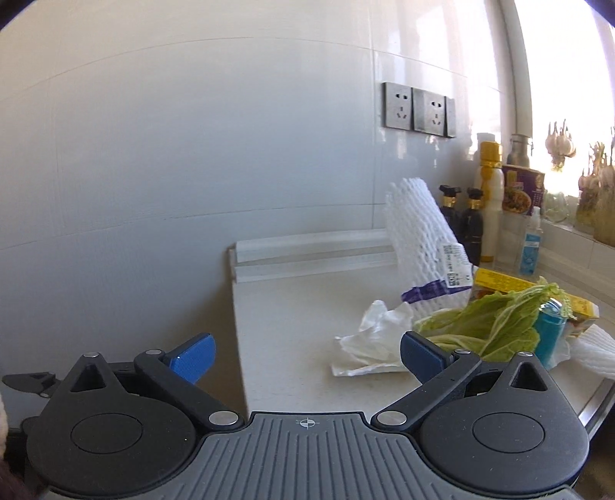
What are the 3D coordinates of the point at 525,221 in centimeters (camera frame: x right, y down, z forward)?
(40.7, -8.4, 42.5)

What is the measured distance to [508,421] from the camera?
1.82 inches

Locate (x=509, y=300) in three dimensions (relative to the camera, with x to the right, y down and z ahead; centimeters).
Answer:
(17.5, 3.0, 20.7)

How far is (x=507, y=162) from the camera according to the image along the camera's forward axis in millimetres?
493

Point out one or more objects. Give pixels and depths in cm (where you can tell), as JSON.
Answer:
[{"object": "white foam net sleeve", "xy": [419, 239]}, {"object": "counter", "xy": [300, 319], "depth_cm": 34.0}]

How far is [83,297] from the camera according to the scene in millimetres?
397

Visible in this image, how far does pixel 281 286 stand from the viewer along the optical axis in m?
0.431

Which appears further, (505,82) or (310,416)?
(505,82)

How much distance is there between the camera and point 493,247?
0.479 meters

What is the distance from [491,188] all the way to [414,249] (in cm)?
27.8

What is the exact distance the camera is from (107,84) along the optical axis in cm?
29.1

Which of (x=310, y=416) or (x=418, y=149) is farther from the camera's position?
(x=418, y=149)

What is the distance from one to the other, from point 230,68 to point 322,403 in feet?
1.456

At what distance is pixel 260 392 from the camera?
228 millimetres

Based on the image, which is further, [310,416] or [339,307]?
[339,307]

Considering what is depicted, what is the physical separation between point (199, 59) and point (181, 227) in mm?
265

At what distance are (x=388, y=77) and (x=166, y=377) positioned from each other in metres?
0.521

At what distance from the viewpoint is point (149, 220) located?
0.393m
